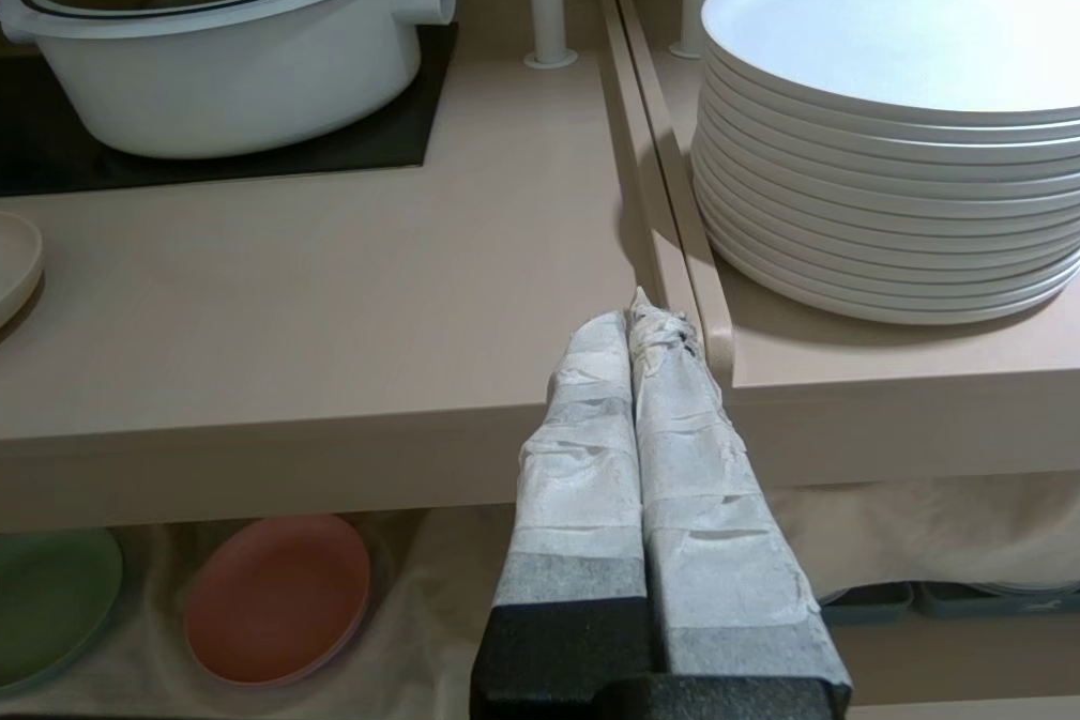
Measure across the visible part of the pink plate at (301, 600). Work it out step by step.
Physical span ≈ 18.8 cm
Endpoints: (189, 600), (367, 600)
Span in pixels = 367 − 189 = 178 px
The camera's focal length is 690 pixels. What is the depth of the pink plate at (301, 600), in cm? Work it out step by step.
Depth = focal length × physical span / span in pixels = 690 × 18.8 / 178 = 72.9 cm
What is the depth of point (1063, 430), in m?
0.374
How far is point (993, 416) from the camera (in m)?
0.365
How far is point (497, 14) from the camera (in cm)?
75.3
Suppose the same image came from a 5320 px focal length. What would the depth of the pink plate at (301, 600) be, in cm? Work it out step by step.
Depth = focal length × physical span / span in pixels = 5320 × 18.8 / 178 = 561.9 cm
